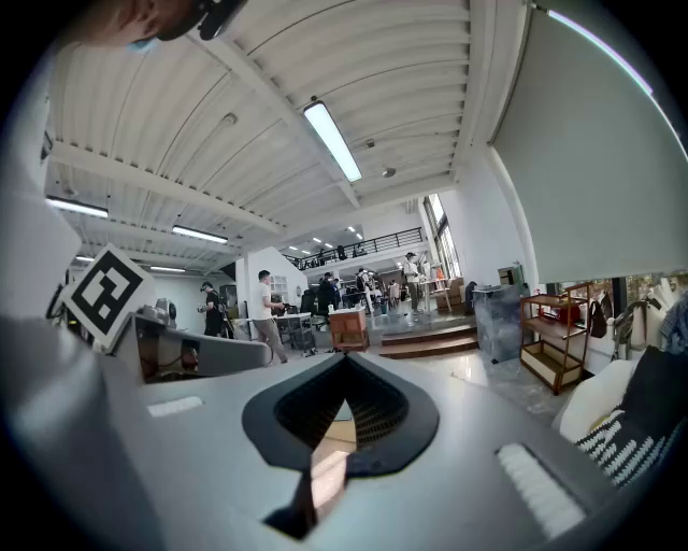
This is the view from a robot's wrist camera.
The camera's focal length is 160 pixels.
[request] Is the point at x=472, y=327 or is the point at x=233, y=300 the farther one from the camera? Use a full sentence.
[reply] When the point at x=472, y=327 and the point at x=233, y=300 are compared by camera distance, the farther is the point at x=233, y=300.
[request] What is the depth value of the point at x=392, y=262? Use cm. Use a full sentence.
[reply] Measured from the camera, the point at x=392, y=262 is 489 centimeters away.
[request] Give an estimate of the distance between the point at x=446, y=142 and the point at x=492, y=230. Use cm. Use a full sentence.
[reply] The straight-line distance between the point at x=446, y=142 and the point at x=492, y=230 is 140 centimeters.
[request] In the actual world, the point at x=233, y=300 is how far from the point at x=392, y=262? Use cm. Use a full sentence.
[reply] The distance of the point at x=233, y=300 from the point at x=392, y=262 is about 515 centimeters.
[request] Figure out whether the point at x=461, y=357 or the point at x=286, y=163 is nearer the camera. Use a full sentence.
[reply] Of the point at x=286, y=163 and the point at x=461, y=357, nearest the camera position is the point at x=461, y=357.
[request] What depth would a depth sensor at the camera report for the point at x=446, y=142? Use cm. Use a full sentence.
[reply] The distance from the camera to the point at x=446, y=142 is 170 centimeters.
